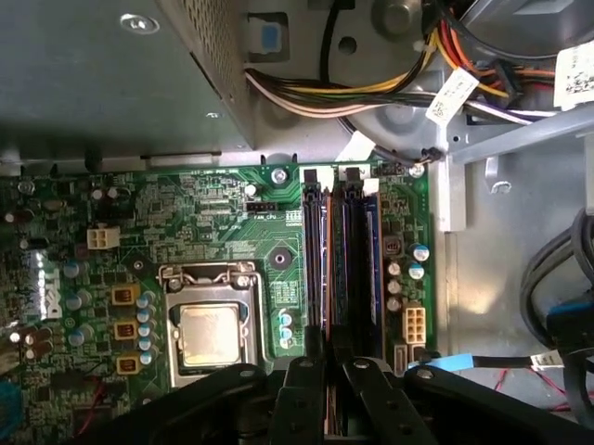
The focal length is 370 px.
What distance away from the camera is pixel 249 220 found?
193 millimetres

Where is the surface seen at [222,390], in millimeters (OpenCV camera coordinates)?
(-19, 42, 94)

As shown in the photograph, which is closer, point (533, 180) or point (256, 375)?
point (256, 375)

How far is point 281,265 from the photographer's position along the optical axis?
0.194m

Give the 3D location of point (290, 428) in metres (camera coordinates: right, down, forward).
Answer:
(-0.002, 0.043, 0.077)

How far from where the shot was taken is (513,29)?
0.150 m

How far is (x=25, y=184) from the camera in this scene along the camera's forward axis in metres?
0.190

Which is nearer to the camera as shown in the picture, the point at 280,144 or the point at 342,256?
the point at 342,256

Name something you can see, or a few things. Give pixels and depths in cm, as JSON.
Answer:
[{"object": "metal case wall", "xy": [465, 195], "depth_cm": 21.0}, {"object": "green motherboard", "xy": [203, 205], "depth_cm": 19.2}, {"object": "processor socket", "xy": [209, 335], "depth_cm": 19.1}]

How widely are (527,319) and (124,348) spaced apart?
22.4 cm

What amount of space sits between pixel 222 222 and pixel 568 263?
20.2 centimetres

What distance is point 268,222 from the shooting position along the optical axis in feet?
0.633

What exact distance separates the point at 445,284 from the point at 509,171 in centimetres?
7.6

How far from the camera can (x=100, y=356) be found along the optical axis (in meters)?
0.195

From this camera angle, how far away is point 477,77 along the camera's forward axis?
6.47 inches

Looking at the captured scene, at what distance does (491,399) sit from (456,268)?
13.1cm

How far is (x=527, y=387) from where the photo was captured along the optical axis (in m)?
0.215
